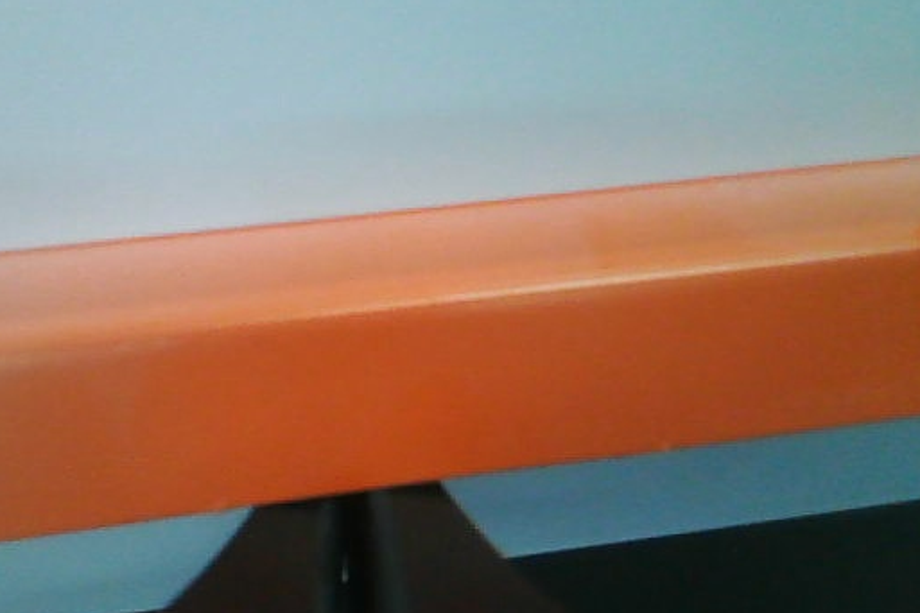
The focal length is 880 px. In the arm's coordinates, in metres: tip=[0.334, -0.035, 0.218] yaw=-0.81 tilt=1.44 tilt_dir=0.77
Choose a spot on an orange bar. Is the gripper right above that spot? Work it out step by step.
Orange bar: pixel (364, 388)
Where the gripper would land: (346, 459)
Gap right in the image ≈ 0.003 m
Gap up in the image ≈ -0.022 m (measured in the arm's xy plane; from this camera angle, the point appears above the landing spot)
Image right, in the arm's axes = (cos(yaw), sin(yaw)) = (cos(-0.81), sin(-0.81)) = (0.689, -0.724)
Image up, in the arm's axes = (-sin(yaw), cos(yaw)) = (0.724, 0.689)
Move = gap right · image right + gap up · image up = 0.003 · (0.689, -0.724) + (-0.022) · (0.724, 0.689) = (-0.014, -0.017) m
Target = tip + move = (0.334, -0.035) + (-0.014, -0.017) = (0.320, -0.052) m
Length of the move = √((-0.014)² + (-0.017)²) = 0.022 m
Lined up (within 0.02 m)? 0.022 ≥ 0.02, so no
